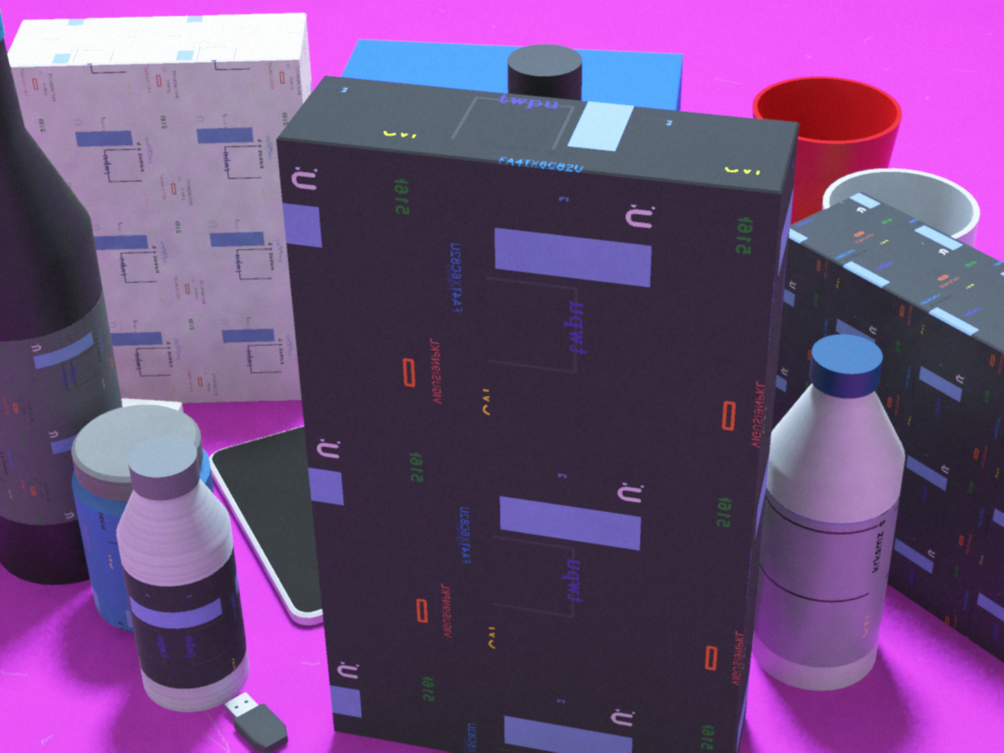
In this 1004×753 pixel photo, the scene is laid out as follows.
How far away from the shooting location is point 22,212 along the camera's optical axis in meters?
0.804

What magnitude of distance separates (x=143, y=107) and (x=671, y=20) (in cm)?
64.7

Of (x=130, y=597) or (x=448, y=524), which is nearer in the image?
(x=448, y=524)

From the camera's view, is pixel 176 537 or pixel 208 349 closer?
pixel 176 537

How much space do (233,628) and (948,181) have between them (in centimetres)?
47.5

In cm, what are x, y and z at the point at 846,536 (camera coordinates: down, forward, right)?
(7.1, 78.9, 15.2)

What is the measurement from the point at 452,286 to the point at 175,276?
0.361 meters

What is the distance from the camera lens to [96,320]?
85.3 centimetres

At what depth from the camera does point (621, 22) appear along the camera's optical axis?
1467 millimetres

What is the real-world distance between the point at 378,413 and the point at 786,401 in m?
0.279

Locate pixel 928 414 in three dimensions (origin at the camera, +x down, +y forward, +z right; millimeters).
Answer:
(18, 833, 198)

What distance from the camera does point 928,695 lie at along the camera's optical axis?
2.757 feet

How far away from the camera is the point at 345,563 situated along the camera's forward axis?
0.763 meters

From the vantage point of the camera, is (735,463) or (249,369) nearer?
(735,463)

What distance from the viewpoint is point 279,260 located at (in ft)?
3.233

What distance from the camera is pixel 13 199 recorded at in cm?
80.1

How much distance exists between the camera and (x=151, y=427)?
2.799 feet
